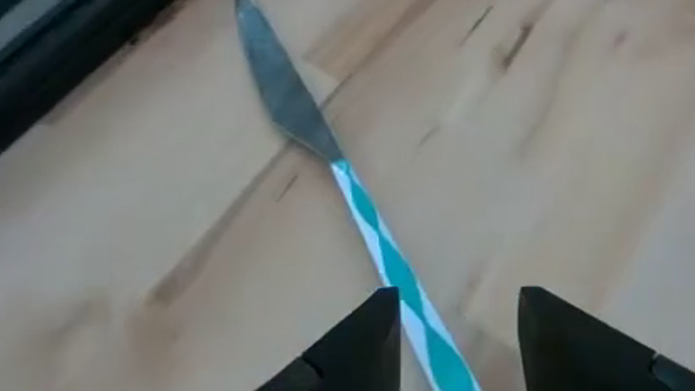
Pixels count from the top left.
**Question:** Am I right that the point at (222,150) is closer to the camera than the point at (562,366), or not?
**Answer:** No.

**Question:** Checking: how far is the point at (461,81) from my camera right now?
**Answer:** About 0.22 m.

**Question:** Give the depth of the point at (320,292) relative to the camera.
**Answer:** Roughly 0.19 m.

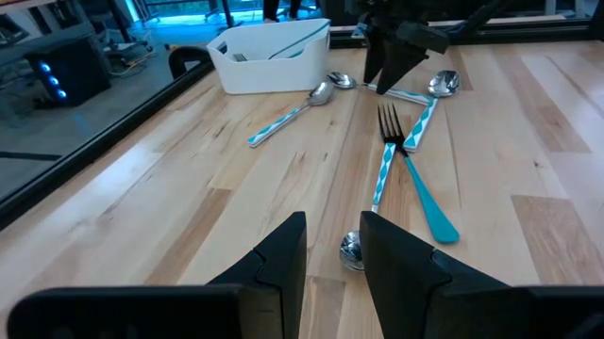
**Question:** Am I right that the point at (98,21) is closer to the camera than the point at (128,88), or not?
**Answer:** No.

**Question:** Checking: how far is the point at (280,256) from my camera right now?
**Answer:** About 0.07 m.

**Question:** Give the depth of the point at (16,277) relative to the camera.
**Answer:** Roughly 0.26 m.

